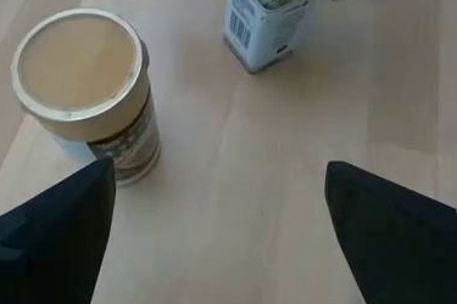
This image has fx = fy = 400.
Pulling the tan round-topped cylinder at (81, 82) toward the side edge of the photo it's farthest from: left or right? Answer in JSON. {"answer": "right"}
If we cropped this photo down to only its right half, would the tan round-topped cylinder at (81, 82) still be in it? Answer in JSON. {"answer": "no"}
